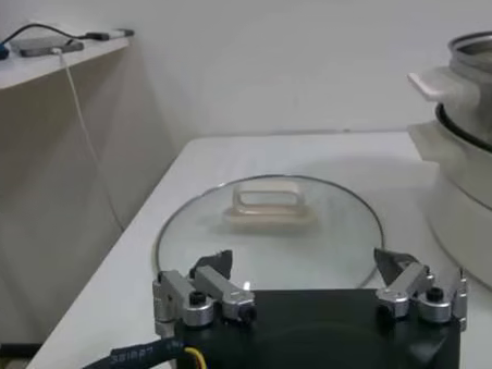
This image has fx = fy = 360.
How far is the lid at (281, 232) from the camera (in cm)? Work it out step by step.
Real size ≈ 28.3 cm
Endpoints: (161, 232), (382, 232)
Size in pixels = 382 - 161 = 221 px
Distance from the camera = focal length × real size / size in pixels = 360 × 28.3 / 221 = 46.1 cm
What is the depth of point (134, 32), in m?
0.694
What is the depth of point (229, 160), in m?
0.663
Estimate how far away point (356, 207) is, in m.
0.495
